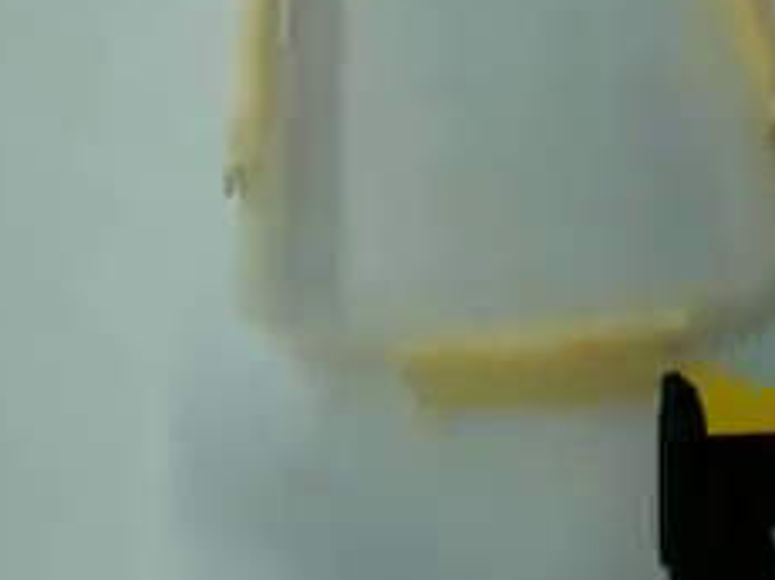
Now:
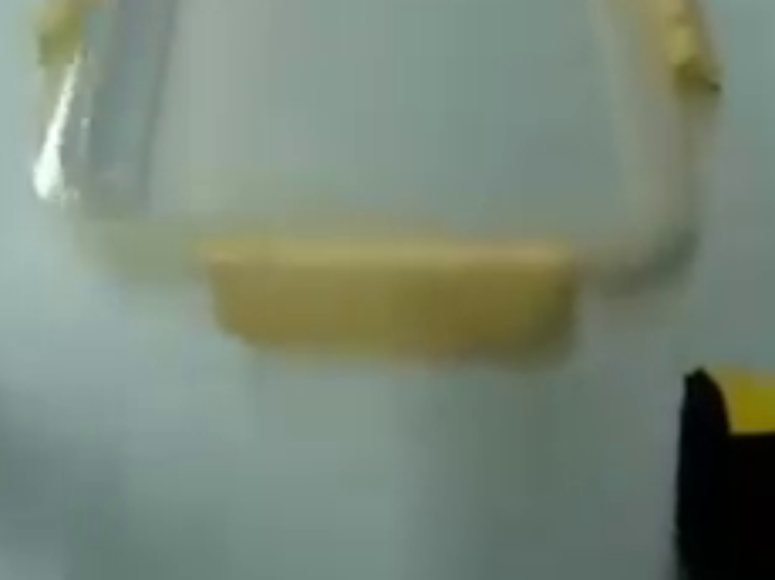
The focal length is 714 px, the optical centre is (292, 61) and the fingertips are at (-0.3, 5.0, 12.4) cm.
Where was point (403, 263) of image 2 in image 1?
[560, 339]
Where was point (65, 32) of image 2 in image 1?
[253, 165]
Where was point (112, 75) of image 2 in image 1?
[294, 199]
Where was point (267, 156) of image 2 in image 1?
[435, 255]
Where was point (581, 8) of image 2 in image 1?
[687, 80]
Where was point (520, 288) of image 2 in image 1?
[653, 344]
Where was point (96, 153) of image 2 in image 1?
[292, 276]
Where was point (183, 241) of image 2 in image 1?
[376, 344]
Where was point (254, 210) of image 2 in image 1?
[429, 308]
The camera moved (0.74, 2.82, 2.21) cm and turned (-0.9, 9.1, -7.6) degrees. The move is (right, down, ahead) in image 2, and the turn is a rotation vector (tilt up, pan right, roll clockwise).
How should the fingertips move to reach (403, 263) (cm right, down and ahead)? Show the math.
Match in image 1: (560, 339)
Lens distortion: too large to triangulate
Estimated depth ~ 13.4 cm
Right of the camera ~ 2.2 cm
Down from the camera ~ 3.9 cm
From the fingertips = (right, down, depth) - fingertips = (2.2, 3.9, 13.4) - (-0.3, 5.0, 12.4) = (2.5, -1.1, 1.0) cm
Is that point where the fingertips would close? maybe
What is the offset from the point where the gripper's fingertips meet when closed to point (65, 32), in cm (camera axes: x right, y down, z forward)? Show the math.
Match in image 1: (253, 165)
Lens distortion: small
Without the rotation = (253, 165) rotated by (0.9, -9.1, 7.6) degrees = (125, 142)
Parallax in y = 142 - 32 = 110 px
Pixels from centre = 142 - 61 = 81 px
Depth = (focal length * move down - pixels from centre * move ahead) / parallax = (714 * 2.82 - 81 * 2.21) / 110 = (2013.48 - 179.01) / 110 = 1834.47 / 110 = 16.7 cm
Right of the camera ~ -5.5 cm
Down from the camera ~ -0.7 cm
From the fingertips = (right, down, depth) - fingertips = (-5.5, -0.7, 16.7) - (-0.3, 5.0, 12.4) = (-5.2, -5.7, 4.3) cm
Is that point where the fingertips would close? no
